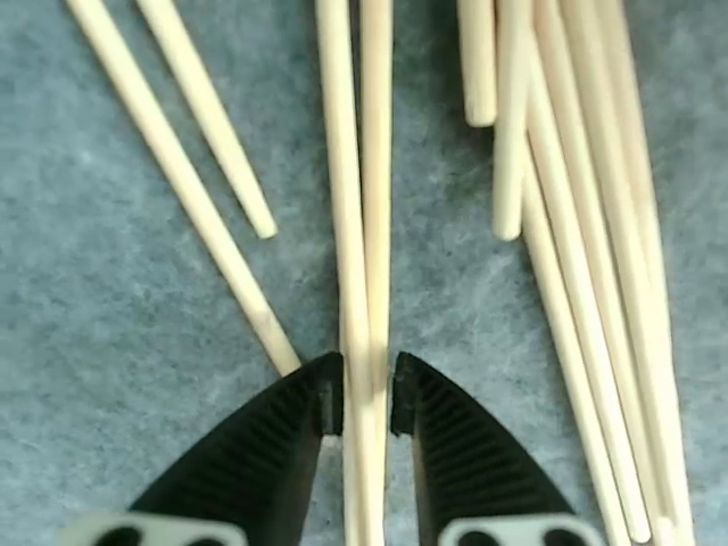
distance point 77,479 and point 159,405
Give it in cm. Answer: Roughly 3.9 cm in a straight line.
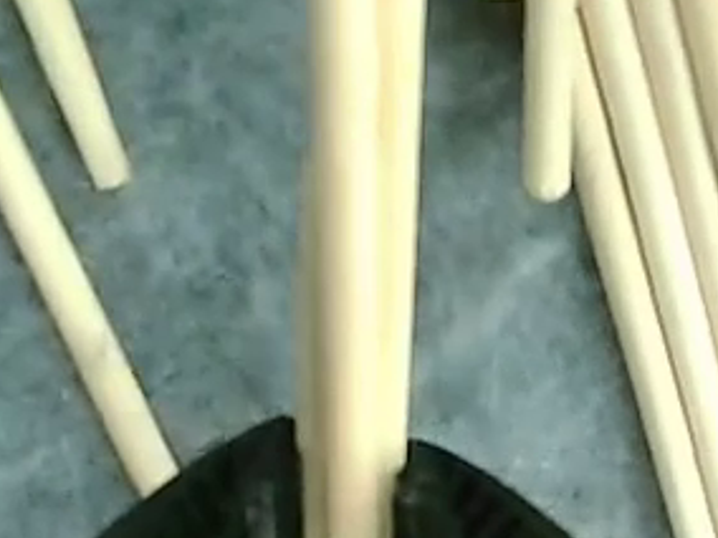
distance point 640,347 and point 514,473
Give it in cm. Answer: Roughly 2.5 cm in a straight line.
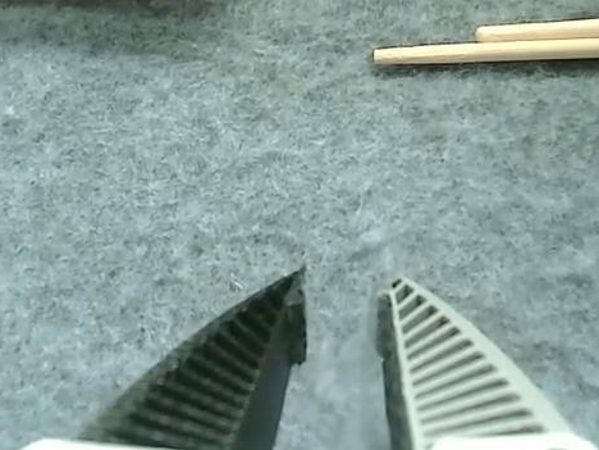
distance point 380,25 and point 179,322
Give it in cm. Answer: Roughly 10.9 cm in a straight line.
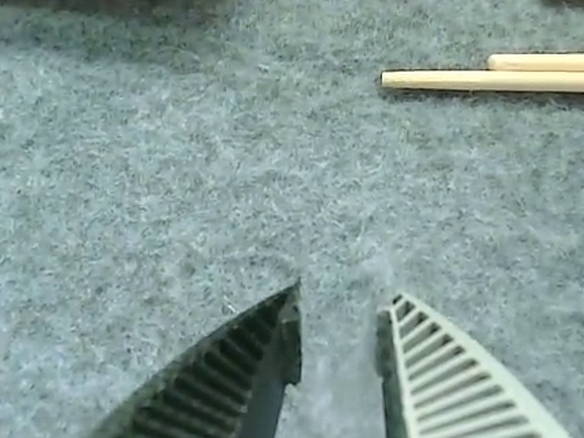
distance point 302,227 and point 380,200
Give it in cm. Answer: Roughly 2.3 cm in a straight line.
